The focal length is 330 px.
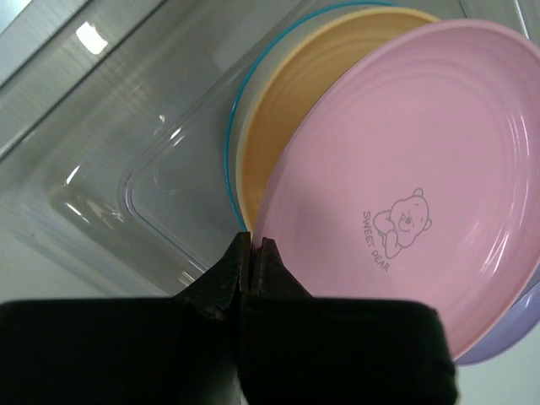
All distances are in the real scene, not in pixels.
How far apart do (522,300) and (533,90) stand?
12.53 inches

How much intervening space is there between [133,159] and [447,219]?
20.2 centimetres

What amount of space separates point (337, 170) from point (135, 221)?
150 millimetres

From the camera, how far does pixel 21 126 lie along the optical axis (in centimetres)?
19.6

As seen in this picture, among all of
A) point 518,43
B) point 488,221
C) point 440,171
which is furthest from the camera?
point 488,221

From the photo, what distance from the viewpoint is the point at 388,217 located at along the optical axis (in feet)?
0.60

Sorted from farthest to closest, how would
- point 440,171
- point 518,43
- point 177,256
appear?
point 177,256 > point 440,171 > point 518,43

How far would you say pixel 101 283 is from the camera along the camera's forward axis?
243 millimetres

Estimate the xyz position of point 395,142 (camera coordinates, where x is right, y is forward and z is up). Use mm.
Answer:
(65, 170, 33)

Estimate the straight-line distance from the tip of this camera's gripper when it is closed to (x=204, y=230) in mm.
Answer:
112

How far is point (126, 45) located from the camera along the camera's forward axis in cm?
19.8

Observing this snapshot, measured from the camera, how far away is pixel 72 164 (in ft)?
0.69

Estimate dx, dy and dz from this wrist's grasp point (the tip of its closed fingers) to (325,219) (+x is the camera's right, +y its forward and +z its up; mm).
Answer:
(35, 23, 9)

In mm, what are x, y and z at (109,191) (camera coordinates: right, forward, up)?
(-109, 223, 10)

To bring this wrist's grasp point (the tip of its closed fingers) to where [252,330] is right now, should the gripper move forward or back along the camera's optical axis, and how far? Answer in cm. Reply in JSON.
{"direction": "back", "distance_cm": 11.6}

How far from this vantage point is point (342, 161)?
16.5 centimetres

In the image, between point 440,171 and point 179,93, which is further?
point 179,93

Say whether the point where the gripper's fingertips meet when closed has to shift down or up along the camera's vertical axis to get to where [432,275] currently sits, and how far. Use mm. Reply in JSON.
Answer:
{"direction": "down", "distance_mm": 27}

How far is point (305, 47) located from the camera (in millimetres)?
185

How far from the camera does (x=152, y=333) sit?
0.03m

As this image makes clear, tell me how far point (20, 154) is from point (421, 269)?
0.26m

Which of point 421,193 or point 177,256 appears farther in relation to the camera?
point 177,256

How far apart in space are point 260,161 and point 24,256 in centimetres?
17.2

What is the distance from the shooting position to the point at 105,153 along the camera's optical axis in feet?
0.70

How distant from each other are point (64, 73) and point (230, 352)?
0.20 metres

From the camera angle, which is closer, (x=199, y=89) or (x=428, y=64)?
(x=428, y=64)

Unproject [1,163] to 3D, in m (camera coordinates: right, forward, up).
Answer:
(-0.163, 0.199, 0.026)
